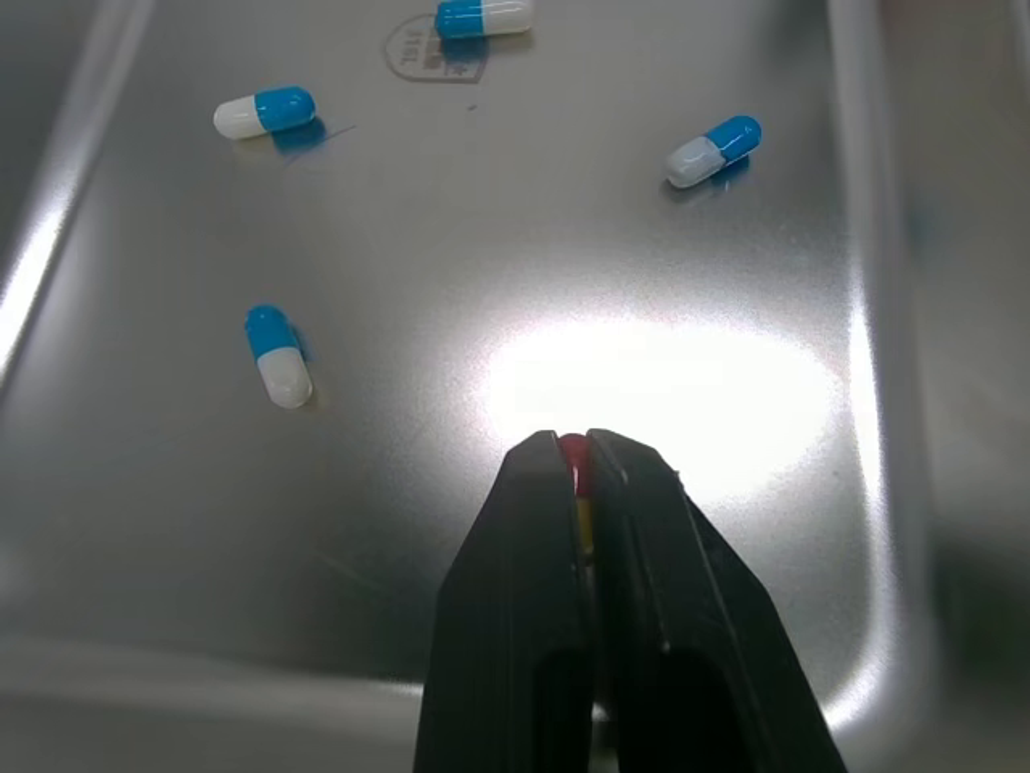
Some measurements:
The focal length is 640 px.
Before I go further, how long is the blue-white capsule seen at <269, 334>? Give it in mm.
19
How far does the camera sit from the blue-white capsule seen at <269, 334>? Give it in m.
0.110
